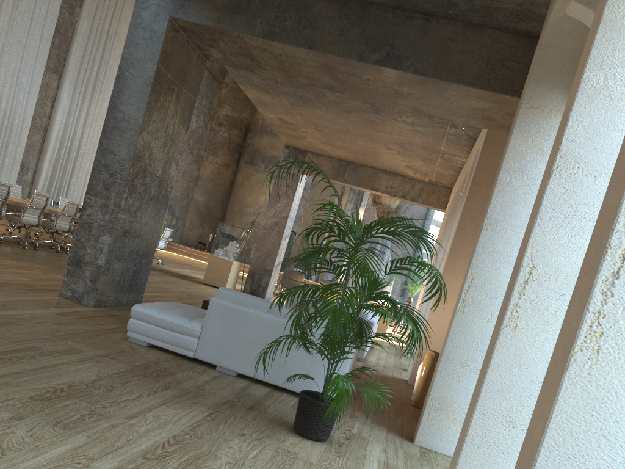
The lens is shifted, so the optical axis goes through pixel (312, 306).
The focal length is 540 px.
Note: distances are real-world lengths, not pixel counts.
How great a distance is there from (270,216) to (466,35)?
8628 mm

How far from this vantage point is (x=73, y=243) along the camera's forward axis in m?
6.01

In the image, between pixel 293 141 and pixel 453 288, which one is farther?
pixel 293 141

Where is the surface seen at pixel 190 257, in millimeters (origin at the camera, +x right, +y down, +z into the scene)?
(-5476, -2222, 24002)

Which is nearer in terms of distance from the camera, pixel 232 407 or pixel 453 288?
pixel 232 407

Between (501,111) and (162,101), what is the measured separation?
3.74 m

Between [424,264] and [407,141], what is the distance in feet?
23.3

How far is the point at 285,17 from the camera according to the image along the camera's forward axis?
556 cm

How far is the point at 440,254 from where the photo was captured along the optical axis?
10.1 m

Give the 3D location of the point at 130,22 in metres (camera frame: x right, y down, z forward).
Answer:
(-1.97, -3.09, 5.83)

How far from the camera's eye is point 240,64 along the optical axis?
6603 millimetres

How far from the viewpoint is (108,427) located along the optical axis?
286cm

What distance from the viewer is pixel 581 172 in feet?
7.36

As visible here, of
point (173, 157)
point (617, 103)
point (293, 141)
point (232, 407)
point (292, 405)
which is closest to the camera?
point (617, 103)

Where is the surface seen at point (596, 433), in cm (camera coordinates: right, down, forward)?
(72, 32, 135)

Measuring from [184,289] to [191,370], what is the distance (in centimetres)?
626

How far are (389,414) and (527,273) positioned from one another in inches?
119

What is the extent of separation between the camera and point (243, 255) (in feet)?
113

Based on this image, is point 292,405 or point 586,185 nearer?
point 586,185

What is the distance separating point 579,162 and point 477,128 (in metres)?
6.42

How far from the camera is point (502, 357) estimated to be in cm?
232

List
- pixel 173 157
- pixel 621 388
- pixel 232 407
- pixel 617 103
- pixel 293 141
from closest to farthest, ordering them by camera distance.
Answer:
1. pixel 621 388
2. pixel 617 103
3. pixel 232 407
4. pixel 173 157
5. pixel 293 141

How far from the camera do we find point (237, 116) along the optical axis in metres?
28.4
